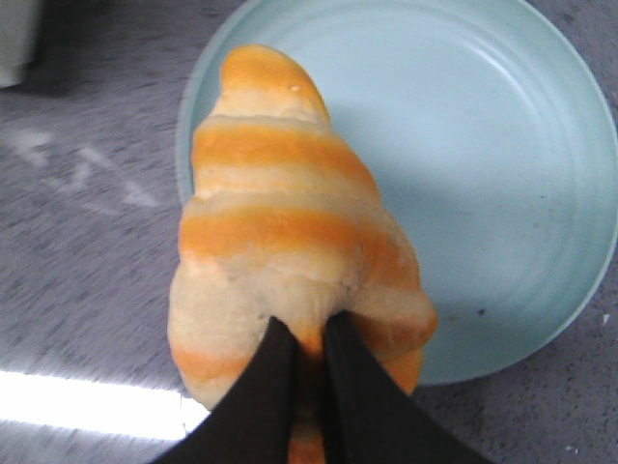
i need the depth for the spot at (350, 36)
25.5 centimeters
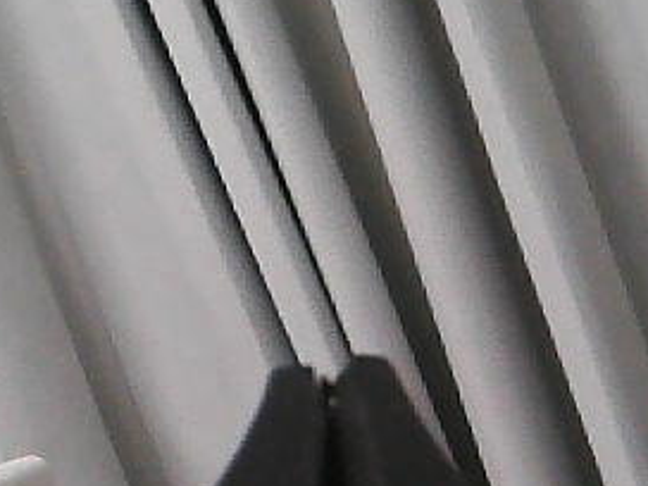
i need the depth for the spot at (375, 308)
66.3 centimeters
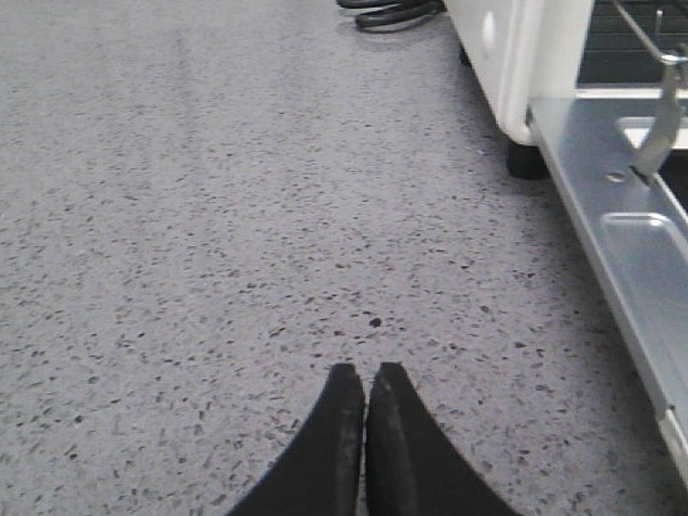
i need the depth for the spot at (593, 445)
15.9 centimeters
